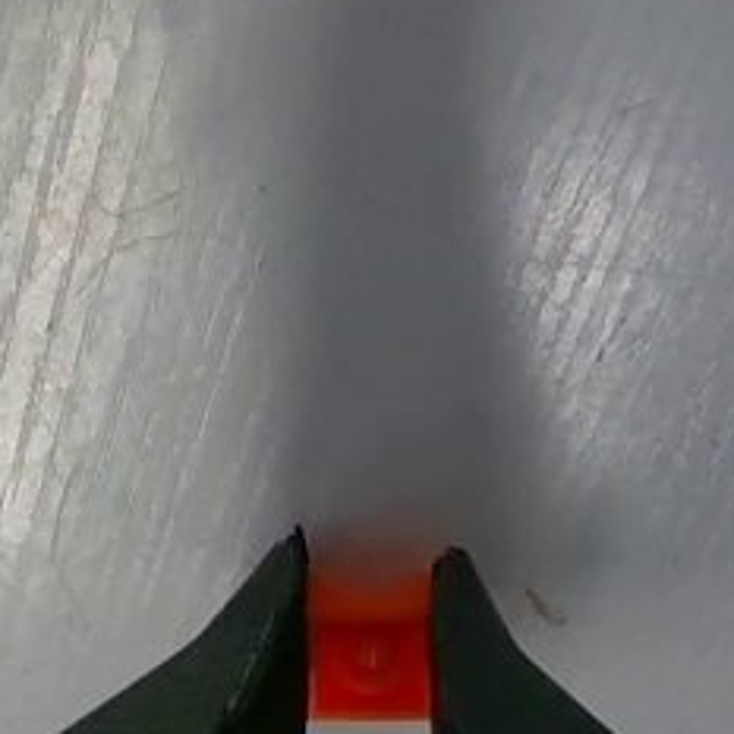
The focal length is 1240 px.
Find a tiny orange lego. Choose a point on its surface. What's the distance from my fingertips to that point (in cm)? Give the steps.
Where the fingertips would meet: at (371, 567), depth ≈ 14.9 cm
Tiny orange lego: at (367, 647), depth ≈ 14.9 cm
Ahead = object depth - fingertip depth = 14.9 - 14.9 = 0.0 cm
Right of the fingertips ≈ -0.1 cm
Down from the fingertips ≈ 1.0 cm
Total distance = √(ahead² + right² + down²) = √(0.0² + (-0.1)² + 1.0²) = 1.0 cm
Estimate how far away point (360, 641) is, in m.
0.15
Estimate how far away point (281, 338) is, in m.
0.14
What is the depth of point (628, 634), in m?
0.16
